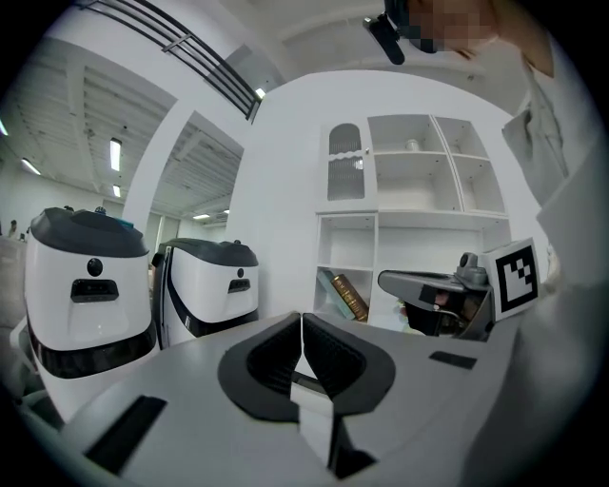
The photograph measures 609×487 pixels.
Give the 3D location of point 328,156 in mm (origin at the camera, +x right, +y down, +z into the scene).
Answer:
(151, -489, 724)

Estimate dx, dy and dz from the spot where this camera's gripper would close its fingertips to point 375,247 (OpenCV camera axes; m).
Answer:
(0.304, -0.037, 0.459)

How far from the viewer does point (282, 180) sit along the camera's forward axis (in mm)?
1180

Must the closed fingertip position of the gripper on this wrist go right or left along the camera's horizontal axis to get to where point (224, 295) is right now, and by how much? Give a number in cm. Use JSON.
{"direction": "left", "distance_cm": 39.2}

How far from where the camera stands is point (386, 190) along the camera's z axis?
0.793 metres

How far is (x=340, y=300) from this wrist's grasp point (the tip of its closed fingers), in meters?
0.549

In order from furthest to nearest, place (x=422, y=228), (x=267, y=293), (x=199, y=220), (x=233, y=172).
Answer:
(x=199, y=220)
(x=233, y=172)
(x=267, y=293)
(x=422, y=228)

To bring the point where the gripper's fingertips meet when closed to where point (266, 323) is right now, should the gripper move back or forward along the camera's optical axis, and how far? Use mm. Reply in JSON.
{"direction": "back", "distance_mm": 21}

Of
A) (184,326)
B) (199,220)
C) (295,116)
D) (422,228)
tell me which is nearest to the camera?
(184,326)

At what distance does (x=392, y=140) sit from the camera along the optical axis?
0.774m

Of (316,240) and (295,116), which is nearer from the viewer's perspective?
(316,240)

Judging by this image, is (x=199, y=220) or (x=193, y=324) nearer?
(x=193, y=324)

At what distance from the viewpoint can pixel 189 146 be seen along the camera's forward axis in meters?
1.510

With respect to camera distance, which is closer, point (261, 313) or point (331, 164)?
point (331, 164)

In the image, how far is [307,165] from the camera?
1.079 m

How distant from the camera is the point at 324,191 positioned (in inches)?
27.73

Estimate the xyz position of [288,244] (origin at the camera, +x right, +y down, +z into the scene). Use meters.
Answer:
(-0.095, 0.008, 1.052)

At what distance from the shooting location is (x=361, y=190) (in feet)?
2.034

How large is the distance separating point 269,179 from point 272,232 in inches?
20.78

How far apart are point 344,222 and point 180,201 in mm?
5319

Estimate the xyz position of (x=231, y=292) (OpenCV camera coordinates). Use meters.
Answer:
(-0.365, 0.255, 0.688)

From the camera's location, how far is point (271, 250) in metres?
1.116

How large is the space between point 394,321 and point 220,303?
0.899m

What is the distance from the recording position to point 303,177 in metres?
1.082

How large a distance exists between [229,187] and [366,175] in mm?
3359

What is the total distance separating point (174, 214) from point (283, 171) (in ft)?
20.640

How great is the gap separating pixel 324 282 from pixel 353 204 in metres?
0.382
